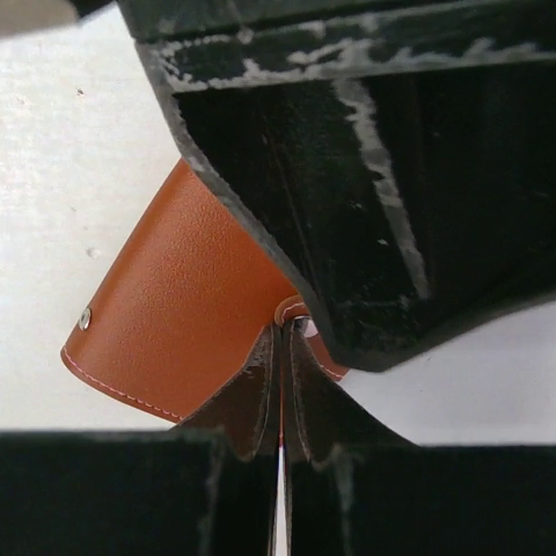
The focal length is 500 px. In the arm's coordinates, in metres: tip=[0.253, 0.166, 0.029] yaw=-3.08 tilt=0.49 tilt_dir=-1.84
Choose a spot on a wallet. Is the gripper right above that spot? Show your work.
Wallet: pixel (191, 294)
Spot straight below the gripper: (270, 302)
Error right in the picture ≈ -0.025 m
Error up in the picture ≈ 0.011 m
Picture right, in the arm's axes = (cos(yaw), sin(yaw)) = (cos(-3.08), sin(-3.08)) = (-0.998, -0.062)
Picture up, in the arm's axes = (-sin(yaw), cos(yaw)) = (0.062, -0.998)
Move = error right × picture right + error up × picture up = -0.025 × (-0.998, -0.062) + 0.011 × (0.062, -0.998) = (0.026, -0.009) m
New position = tip + move = (0.253, 0.166) + (0.026, -0.009) = (0.279, 0.157) m
Distance to move = √(0.026² + (-0.009)²) = 0.028 m
Lined up (within 0.02 m)? 0.028 ≥ 0.02, so no
